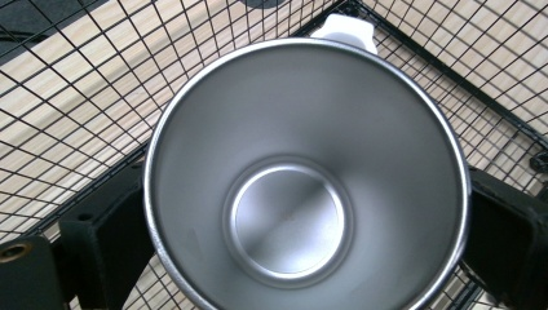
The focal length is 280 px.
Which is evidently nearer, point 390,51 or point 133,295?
point 133,295

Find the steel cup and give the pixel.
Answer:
[304, 175]

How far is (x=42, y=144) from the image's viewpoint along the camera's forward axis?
0.20m

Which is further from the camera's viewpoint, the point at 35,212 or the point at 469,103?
the point at 469,103

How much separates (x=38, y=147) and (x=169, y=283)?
13.8cm

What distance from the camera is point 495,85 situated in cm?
21.5

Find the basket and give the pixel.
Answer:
(63, 97)

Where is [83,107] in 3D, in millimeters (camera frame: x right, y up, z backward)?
(-143, 36, -209)

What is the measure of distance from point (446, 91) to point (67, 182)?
28.0 centimetres

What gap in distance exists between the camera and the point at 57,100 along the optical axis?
211 millimetres

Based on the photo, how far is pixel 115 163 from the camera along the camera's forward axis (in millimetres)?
189

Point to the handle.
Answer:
[347,30]

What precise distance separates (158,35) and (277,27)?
9.9 cm

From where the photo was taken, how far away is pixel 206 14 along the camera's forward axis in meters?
0.24

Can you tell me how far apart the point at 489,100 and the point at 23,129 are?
34.4 cm

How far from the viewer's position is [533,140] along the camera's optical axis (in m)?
0.20

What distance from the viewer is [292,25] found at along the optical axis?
0.750 ft

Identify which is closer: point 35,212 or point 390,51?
point 35,212

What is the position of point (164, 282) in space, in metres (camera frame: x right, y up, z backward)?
(-0.065, -0.075, -0.166)

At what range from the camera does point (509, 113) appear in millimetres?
204
